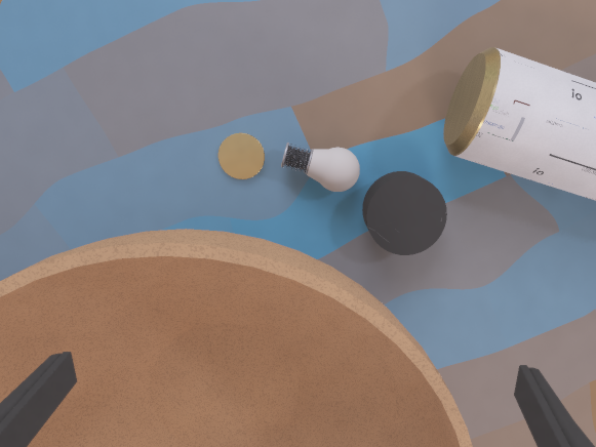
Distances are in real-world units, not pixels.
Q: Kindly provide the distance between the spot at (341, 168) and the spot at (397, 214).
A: approx. 3.8 centimeters
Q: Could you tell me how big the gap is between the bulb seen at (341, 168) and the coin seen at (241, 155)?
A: approx. 1.1 centimeters
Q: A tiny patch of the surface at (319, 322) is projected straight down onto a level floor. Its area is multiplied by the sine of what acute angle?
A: approx. 50°
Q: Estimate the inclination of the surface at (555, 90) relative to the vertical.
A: approx. 59°
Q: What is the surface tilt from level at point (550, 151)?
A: approx. 26°
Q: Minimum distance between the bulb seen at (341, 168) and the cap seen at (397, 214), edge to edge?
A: approx. 1.0 centimeters
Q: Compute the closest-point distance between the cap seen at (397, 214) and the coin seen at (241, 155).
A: approx. 5.8 centimeters
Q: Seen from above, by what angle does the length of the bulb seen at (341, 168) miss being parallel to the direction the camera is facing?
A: approx. 79°
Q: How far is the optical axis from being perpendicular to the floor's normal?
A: approx. 78°
